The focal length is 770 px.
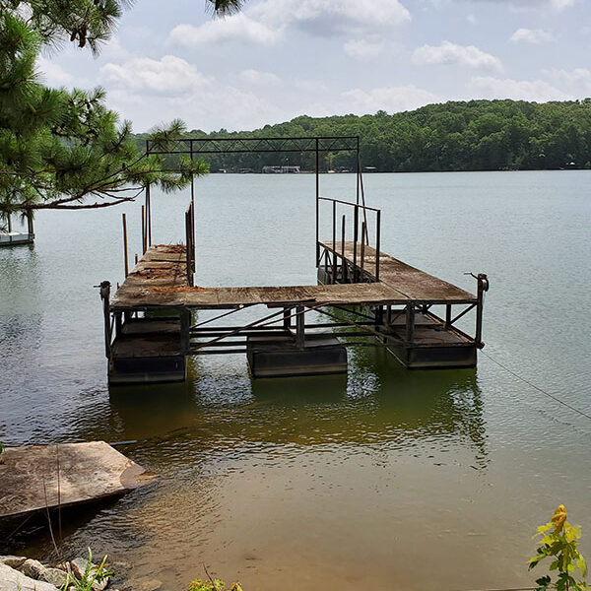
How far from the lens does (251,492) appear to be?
932 centimetres

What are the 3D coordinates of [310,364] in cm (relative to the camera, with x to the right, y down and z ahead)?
(27, 125, 1374)

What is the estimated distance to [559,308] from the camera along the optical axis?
66.5 ft

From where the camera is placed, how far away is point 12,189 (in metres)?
10.9

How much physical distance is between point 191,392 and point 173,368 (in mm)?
536

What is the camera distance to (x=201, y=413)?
1215cm

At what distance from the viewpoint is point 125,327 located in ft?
52.0

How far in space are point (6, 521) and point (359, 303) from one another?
23.4ft

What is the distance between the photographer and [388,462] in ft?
33.8

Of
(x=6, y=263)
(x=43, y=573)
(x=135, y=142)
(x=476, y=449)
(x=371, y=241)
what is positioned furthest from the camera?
(x=371, y=241)

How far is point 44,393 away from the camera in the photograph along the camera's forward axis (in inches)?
525

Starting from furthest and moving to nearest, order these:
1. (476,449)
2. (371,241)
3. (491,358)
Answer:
1. (371,241)
2. (491,358)
3. (476,449)

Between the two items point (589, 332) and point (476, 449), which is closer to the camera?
point (476, 449)

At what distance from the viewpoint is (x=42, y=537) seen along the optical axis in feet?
26.6

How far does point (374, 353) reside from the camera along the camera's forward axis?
15703mm

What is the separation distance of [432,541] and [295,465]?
8.10ft

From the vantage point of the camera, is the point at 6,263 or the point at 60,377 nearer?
the point at 60,377

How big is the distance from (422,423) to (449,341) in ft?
9.51

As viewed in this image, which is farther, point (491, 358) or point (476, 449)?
point (491, 358)

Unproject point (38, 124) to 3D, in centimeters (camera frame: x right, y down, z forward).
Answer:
(-271, -181, 809)

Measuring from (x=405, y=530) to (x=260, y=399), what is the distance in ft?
15.7

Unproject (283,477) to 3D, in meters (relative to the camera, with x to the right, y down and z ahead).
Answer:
(-0.16, 2.31, 9.76)

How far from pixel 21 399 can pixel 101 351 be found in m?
3.44
